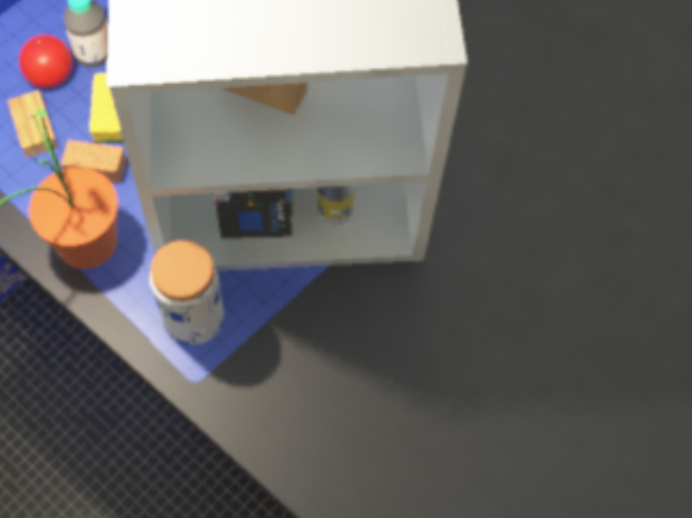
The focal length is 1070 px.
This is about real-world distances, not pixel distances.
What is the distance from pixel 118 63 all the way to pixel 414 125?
37.0 centimetres

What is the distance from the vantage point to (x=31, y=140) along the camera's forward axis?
56.55 inches

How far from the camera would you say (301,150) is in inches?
48.02

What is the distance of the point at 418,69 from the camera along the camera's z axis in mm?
1035

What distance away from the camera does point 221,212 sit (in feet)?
4.362

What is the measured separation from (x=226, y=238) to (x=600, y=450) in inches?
20.61

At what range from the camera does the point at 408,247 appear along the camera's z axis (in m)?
1.395

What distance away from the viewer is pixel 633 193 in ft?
4.791

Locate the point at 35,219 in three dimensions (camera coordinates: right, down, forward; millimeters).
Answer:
(-385, -49, 1299)

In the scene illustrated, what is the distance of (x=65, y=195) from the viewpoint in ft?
4.315

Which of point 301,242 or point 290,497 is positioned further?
point 301,242

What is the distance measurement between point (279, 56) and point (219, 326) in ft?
1.393

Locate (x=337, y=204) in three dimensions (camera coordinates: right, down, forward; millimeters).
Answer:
(-12, -69, 1356)

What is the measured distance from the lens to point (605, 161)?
1.481 m

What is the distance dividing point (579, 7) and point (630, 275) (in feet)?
1.409
